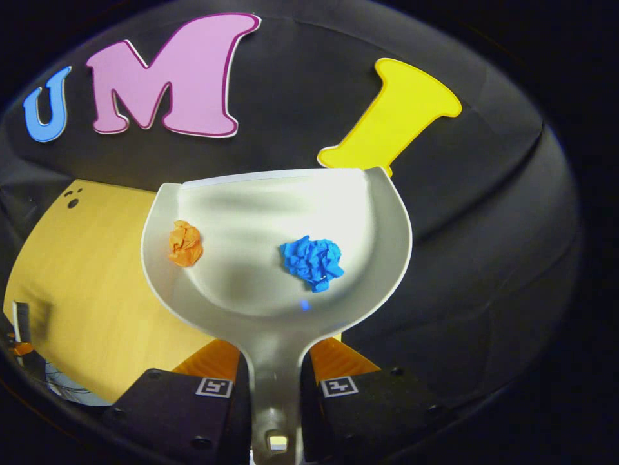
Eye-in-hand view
Ranking pixel (306, 228) and pixel (151, 325) by depth, the farther comes out as pixel (151, 325).
Ranking pixel (158, 268) and pixel (167, 332) by depth, the farther comes out as pixel (167, 332).
Ranking pixel (119, 338) and pixel (190, 248) by depth, the farther comes out as pixel (119, 338).
In this image, the depth of pixel (257, 312) is roughly 14.0 cm.
From pixel (151, 325) to pixel (306, 228) it is 39.5 cm.
The distance from pixel (158, 268) to pixel (167, 332) is 30.6 cm.
Between pixel (257, 312) and pixel (119, 338), the distance is 39.3 cm.
